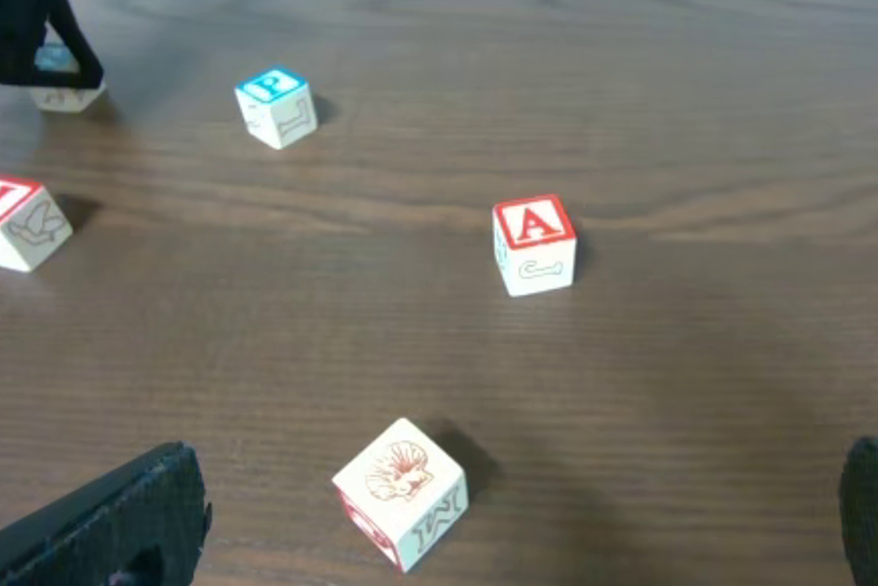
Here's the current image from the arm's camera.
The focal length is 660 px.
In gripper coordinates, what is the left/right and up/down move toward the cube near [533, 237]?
0.8 centimeters to the right, 3.9 centimeters down
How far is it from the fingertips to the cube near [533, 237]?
18.8 centimeters
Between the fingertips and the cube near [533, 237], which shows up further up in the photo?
the cube near [533, 237]
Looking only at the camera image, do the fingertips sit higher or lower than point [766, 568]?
higher
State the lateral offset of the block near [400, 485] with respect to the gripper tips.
3.5 centimeters to the left
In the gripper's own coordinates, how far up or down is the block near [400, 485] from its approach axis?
7.9 centimeters down
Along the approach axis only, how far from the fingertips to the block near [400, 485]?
8.2 centimeters
